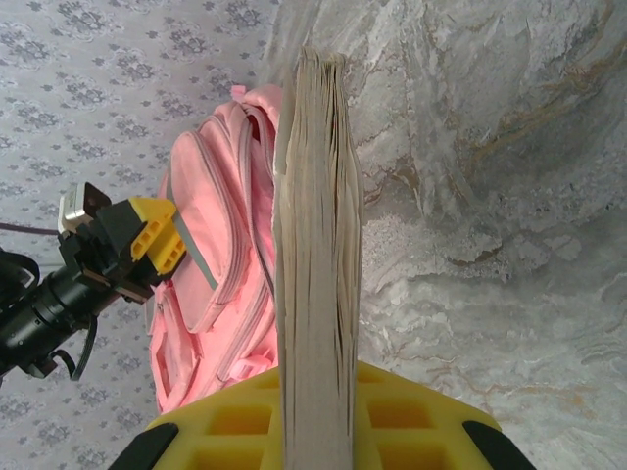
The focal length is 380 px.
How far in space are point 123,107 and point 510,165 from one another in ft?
1.92

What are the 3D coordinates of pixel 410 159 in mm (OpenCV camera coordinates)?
(69, -55, 274)

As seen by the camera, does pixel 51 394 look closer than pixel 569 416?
No

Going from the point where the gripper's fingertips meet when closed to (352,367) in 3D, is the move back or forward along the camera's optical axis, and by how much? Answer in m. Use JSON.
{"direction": "back", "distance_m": 0.035}

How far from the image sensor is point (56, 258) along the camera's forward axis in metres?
0.87

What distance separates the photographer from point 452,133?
240 mm

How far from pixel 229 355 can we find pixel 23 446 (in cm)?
64.0

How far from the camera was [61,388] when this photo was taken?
0.76 metres

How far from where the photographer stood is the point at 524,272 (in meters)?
0.20

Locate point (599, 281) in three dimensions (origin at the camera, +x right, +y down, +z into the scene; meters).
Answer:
(0.125, 0.020, 0.166)

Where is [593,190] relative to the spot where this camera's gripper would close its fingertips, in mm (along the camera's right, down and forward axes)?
(123, -55, 76)

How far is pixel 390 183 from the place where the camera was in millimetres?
294

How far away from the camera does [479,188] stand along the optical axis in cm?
22.2

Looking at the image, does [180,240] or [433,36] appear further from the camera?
[180,240]

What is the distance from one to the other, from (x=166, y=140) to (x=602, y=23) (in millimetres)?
638

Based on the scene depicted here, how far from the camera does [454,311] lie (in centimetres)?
23.8

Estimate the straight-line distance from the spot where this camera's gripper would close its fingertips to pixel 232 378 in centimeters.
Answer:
28.2

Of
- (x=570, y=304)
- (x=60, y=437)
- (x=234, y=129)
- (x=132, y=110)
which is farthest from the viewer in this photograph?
(x=60, y=437)

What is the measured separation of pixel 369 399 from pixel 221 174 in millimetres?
297

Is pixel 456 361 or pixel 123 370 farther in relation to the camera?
pixel 123 370

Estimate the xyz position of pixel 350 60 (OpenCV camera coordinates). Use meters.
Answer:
(0.032, -0.159, 0.345)

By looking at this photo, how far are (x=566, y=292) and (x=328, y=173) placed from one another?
0.552ft

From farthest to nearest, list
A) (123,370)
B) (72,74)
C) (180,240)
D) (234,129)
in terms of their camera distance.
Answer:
1. (123,370)
2. (72,74)
3. (180,240)
4. (234,129)

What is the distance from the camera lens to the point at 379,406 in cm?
7.1

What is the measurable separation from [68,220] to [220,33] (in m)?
0.33

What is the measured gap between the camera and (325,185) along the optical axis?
6.2 cm

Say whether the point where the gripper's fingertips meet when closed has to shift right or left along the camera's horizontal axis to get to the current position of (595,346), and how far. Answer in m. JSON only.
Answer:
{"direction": "right", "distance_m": 0.123}
